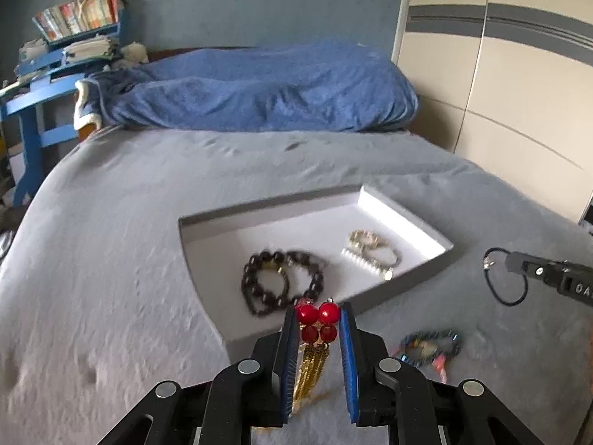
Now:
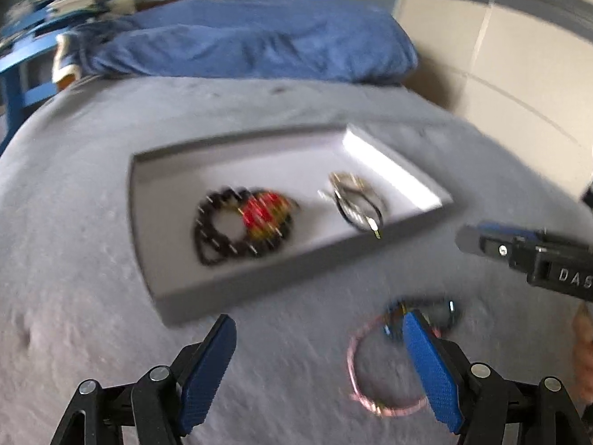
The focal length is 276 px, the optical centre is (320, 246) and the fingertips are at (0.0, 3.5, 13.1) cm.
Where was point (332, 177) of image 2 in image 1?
[352, 235]
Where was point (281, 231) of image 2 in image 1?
[314, 285]
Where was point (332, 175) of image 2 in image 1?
[352, 234]
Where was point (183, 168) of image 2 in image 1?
[223, 230]
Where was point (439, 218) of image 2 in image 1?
[443, 263]
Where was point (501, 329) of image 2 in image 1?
[499, 352]
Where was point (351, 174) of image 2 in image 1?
[367, 231]
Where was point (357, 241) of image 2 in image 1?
[376, 289]
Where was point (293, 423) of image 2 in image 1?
[337, 431]
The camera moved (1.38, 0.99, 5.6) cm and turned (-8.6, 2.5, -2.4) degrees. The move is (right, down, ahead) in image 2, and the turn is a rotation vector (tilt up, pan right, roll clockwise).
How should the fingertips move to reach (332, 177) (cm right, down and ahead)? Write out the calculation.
In image 1: (352, 235)
Lens distortion: too large to triangulate
Estimated depth ≈ 30.3 cm
Right of the camera ≈ 1.3 cm
Down from the camera ≈ -7.8 cm
From the fingertips = (right, down, depth) − fingertips = (1.3, -7.8, 30.3) − (0.0, 3.5, 13.1) = (1.3, -11.3, 17.2) cm
Between the fingers? no
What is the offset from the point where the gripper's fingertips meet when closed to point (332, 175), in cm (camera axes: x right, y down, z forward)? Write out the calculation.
In image 1: (352, 234)
Lens distortion: too large to triangulate
Estimated depth ≈ 30.4 cm
Right of the camera ≈ 1.3 cm
Down from the camera ≈ -8.0 cm
From the fingertips = (right, down, depth) − fingertips = (1.3, -8.0, 30.4) − (0.0, 3.5, 13.1) = (1.3, -11.5, 17.3) cm
Between the fingers? no
